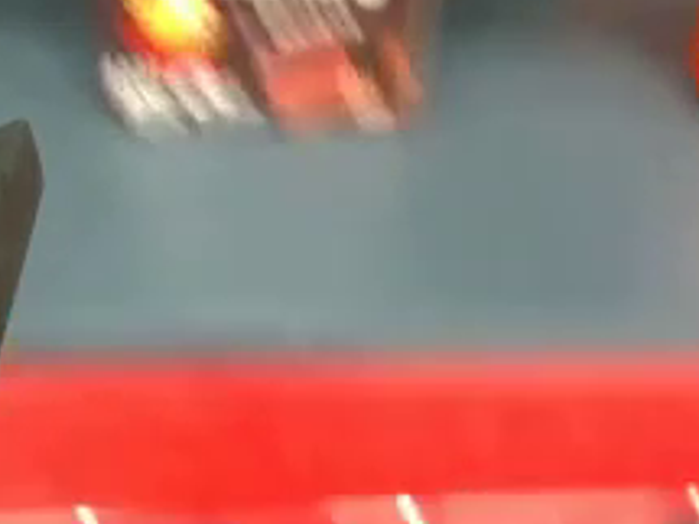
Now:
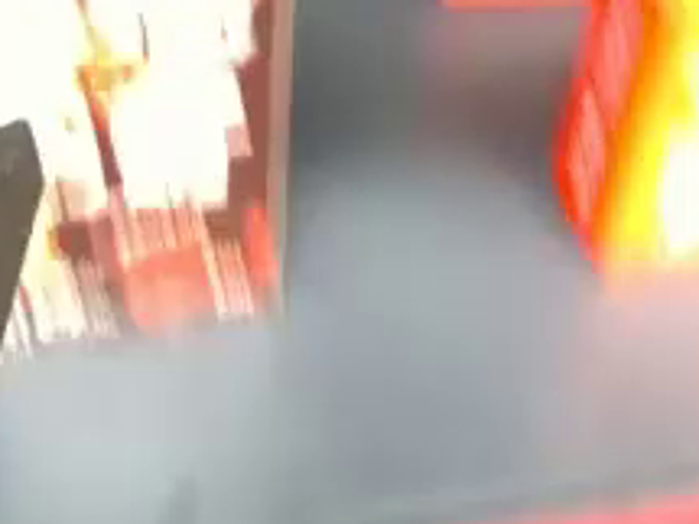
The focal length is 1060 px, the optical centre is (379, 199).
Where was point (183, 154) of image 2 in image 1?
out of view
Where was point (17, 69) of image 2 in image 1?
out of view
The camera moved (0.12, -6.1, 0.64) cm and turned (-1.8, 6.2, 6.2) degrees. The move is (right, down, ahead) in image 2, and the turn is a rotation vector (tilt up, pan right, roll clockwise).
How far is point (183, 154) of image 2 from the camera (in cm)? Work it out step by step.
Match in image 1: out of view, so can't triangulate
Depth ~ 28.9 cm
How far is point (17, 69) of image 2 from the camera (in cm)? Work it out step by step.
Match in image 1: out of view, so can't triangulate
Depth ~ 26.2 cm
